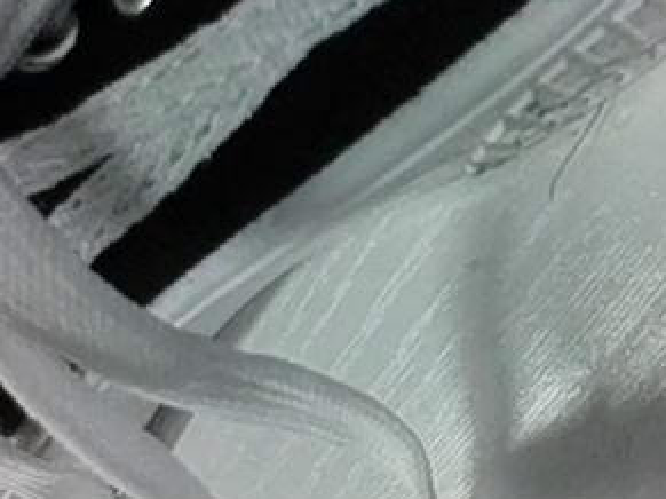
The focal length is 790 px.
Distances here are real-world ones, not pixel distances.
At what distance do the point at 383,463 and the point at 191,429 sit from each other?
1.59 inches

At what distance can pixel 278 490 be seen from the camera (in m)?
0.128

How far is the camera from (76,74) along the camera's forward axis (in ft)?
0.217

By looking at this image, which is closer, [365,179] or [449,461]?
[365,179]

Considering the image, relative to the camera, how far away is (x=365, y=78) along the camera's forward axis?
0.063 m

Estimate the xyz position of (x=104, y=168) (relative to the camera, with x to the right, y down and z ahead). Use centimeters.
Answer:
(-2.0, -0.7, 6.6)

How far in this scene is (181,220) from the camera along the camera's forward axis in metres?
0.070

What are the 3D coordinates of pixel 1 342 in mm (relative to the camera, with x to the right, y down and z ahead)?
(-27, 8, 61)

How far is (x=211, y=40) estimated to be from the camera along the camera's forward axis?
61mm

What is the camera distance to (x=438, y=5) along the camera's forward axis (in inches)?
2.32

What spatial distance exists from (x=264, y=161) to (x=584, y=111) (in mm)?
44

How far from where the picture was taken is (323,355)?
0.120 m

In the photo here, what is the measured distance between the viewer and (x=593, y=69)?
7.3cm

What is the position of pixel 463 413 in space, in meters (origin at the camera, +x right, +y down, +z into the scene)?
(0.018, 0.023, 0.108)

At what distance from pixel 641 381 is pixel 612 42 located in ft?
0.149

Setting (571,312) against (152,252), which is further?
(571,312)

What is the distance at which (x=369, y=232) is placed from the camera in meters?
0.113

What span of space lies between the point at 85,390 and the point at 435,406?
5.8 centimetres

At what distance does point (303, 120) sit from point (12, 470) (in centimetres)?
4.9

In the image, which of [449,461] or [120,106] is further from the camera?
[449,461]

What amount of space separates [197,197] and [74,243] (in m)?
0.012
